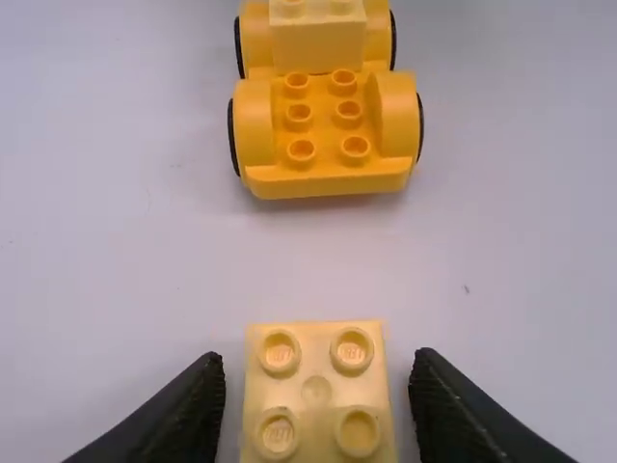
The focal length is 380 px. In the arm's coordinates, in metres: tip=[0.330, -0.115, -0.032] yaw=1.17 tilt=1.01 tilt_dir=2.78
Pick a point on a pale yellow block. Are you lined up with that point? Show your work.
Pale yellow block: pixel (317, 391)
Going straight down, the gripper lands at: (318, 371)
Error right in the picture ≈ 0.001 m
Error up in the picture ≈ -0.007 m
Picture right, in the arm's axes = (cos(yaw), sin(yaw)) = (cos(1.17), sin(1.17)) = (0.390, 0.921)
Picture up, in the arm's axes = (-sin(yaw), cos(yaw)) = (-0.921, 0.390)
Move = error right * picture right + error up * picture up = 0.001 * (0.390, 0.921) + (-0.007) * (-0.921, 0.390) = (0.007, -0.002) m
New position = tip + move = (0.330, -0.115) + (0.007, -0.002) = (0.337, -0.117) m
Length of the move = sqrt(0.007^2 + (-0.002)^2) = 0.007 m
Lined up (within 0.02 m)? 0.007 < 0.02, so yes
